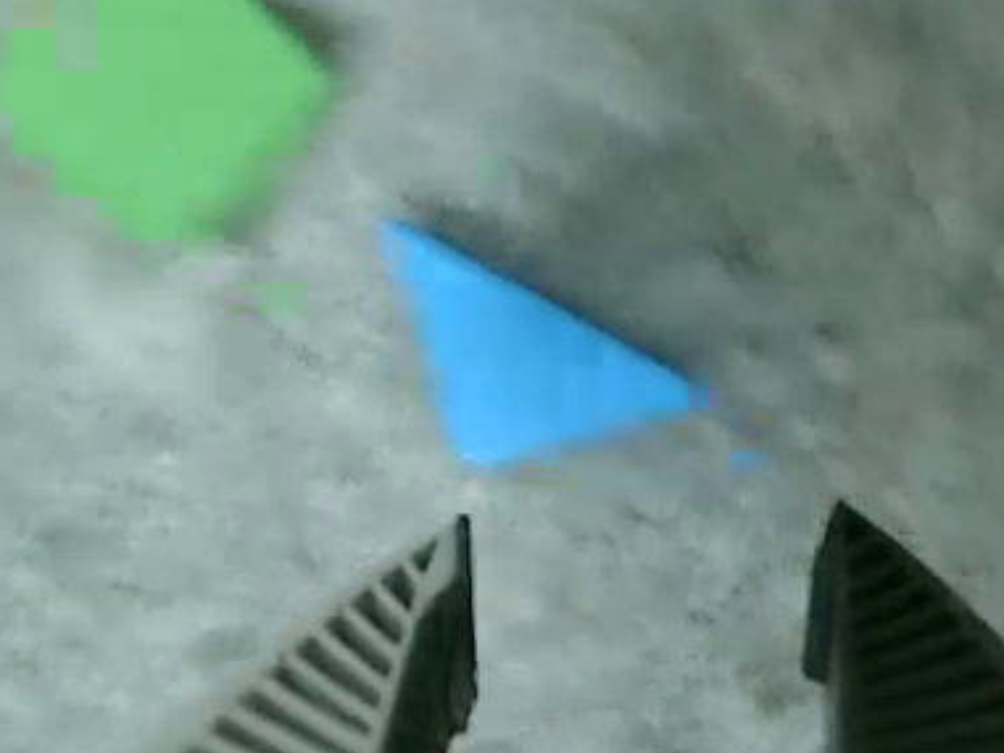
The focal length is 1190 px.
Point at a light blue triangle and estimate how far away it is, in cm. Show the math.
Position in the image: (530, 369)
Endpoints: (469, 461), (555, 298)
Size in pixels = √((555 - 469)² + (461 - 298)²) = 184 px
True size ≈ 2.4 cm
Distance = focal length · true size / size in pixels = 1190 · 2.4 / 184 = 15.5 cm
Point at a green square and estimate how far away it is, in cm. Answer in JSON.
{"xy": [159, 98], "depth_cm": 14.9}
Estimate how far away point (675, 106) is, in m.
0.157
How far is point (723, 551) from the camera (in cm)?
16.3
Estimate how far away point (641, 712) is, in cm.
16.7
